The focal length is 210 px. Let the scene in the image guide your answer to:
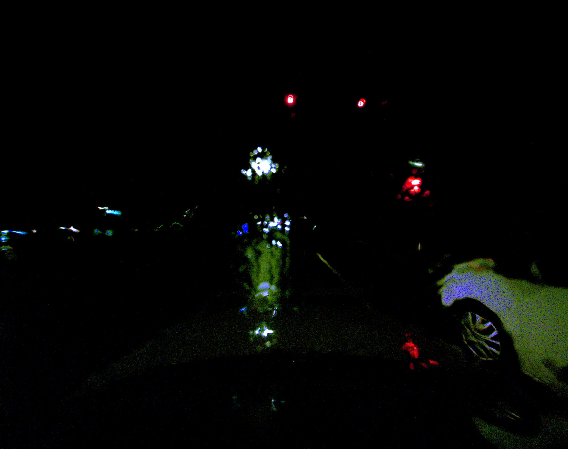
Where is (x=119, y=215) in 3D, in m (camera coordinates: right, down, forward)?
(-14.81, -0.69, 18.67)

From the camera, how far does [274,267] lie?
7.58m

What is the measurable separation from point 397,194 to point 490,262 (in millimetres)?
18440

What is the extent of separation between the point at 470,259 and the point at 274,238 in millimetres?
26307

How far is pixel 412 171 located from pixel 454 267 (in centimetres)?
806

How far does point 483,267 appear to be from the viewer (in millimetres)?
2265

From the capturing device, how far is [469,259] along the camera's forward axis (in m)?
2.40

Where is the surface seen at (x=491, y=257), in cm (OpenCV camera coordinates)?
(213, 35, 222)

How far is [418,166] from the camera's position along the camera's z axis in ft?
28.4

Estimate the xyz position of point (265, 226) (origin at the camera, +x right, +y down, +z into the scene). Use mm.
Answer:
(-3076, 410, 28482)

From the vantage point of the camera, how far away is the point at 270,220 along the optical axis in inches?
1125

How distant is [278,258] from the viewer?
9.25 m

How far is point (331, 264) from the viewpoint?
778 cm

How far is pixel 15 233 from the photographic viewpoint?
3251 centimetres

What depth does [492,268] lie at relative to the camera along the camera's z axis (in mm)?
2158
